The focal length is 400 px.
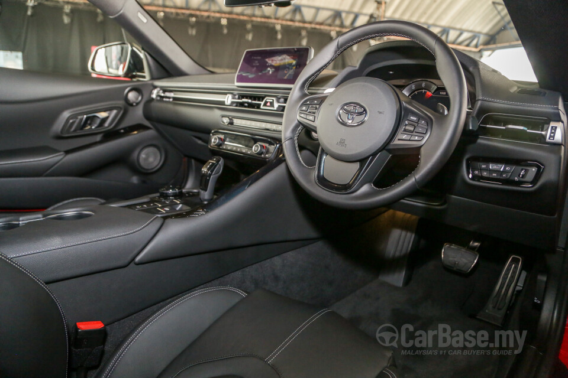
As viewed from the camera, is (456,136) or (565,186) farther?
(565,186)

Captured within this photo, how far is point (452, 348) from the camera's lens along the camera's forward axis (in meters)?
1.56

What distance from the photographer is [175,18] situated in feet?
14.2

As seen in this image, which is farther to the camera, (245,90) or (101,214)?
(245,90)

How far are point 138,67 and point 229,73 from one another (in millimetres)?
715

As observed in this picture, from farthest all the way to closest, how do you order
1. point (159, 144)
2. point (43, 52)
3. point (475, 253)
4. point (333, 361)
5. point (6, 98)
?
point (43, 52), point (159, 144), point (6, 98), point (475, 253), point (333, 361)

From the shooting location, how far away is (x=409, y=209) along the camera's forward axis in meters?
1.41

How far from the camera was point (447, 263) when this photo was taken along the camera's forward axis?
1.69m

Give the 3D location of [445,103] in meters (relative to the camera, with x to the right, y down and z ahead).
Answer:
(0.44, -0.23, 1.10)

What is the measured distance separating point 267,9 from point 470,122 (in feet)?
12.0

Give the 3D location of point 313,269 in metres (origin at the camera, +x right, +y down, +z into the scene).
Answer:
(0.12, 0.34, 1.68)

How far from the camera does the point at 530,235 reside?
1.17 m

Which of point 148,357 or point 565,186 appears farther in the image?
point 565,186

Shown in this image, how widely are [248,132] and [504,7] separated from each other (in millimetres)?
1059

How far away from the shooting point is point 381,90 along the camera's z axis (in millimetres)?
903

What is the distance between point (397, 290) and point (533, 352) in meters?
0.75

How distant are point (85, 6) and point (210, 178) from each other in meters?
2.59

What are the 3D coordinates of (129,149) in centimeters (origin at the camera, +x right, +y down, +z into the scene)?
(-88, -22, 229)

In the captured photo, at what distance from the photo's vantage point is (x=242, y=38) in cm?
444

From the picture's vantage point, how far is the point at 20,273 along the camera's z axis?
61cm

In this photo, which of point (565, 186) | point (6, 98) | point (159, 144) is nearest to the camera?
point (565, 186)

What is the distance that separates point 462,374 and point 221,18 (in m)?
4.12

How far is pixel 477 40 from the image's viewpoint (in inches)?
63.1
